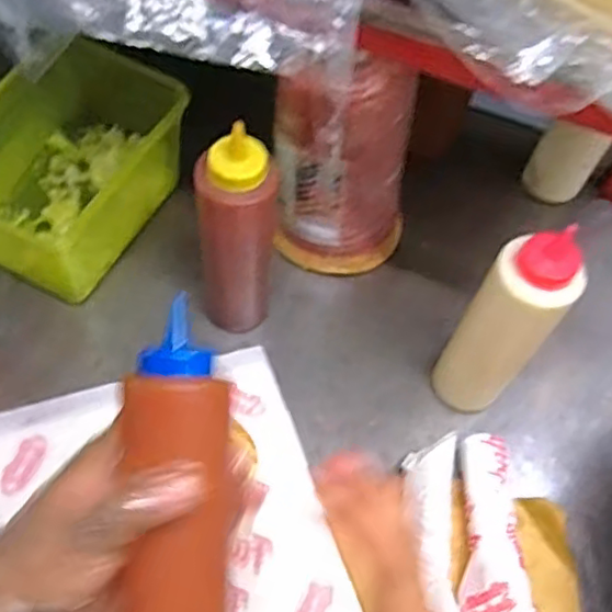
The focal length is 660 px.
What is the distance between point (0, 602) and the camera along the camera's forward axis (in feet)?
0.96

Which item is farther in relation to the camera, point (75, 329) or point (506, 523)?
point (75, 329)

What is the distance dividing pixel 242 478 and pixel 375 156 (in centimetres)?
31.3

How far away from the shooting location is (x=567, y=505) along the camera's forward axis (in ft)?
1.83

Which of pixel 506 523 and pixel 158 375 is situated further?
pixel 506 523

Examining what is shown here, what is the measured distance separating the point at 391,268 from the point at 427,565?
298mm

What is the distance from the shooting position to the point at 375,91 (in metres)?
0.53

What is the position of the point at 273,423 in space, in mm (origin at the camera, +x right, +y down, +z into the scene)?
(-29, 107, 566)

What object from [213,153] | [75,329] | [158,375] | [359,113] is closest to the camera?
[158,375]

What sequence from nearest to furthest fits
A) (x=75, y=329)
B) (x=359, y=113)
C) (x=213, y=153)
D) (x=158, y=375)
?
(x=158, y=375), (x=213, y=153), (x=359, y=113), (x=75, y=329)

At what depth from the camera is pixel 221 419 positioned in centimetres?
33.7

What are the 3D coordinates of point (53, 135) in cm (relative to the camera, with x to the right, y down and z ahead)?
(-25.9, -16.4, 69.8)

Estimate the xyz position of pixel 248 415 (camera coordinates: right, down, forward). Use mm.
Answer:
(-51, 99, 563)

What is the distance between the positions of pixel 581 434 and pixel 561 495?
6.2cm

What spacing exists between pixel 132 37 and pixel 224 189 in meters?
0.11

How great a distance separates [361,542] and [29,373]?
1.312 feet

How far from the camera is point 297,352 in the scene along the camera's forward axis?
0.62m

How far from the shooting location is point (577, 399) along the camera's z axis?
614 millimetres

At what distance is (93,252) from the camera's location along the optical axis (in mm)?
600

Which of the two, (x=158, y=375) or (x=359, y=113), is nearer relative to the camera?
(x=158, y=375)

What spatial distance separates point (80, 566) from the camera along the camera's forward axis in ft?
0.99

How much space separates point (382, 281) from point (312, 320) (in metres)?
0.08

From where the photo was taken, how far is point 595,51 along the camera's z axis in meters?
0.38
